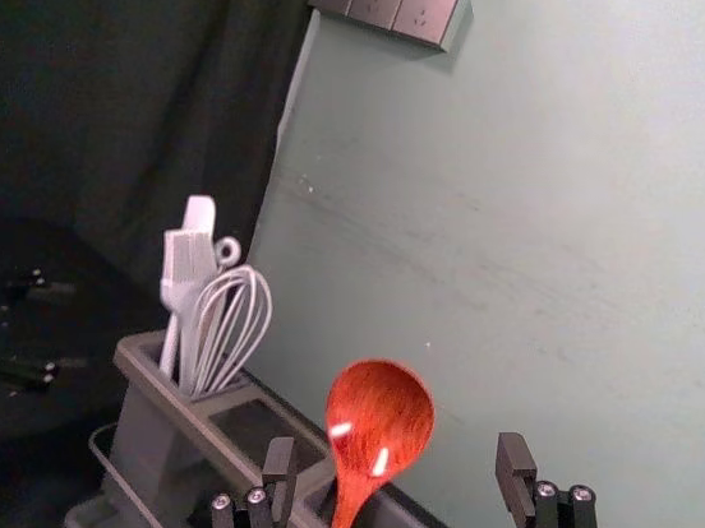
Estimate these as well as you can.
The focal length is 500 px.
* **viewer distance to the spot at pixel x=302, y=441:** 30.5cm
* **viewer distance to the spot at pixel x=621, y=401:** 68.8cm
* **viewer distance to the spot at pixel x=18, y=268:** 66.4cm
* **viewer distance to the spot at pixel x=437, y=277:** 81.5cm
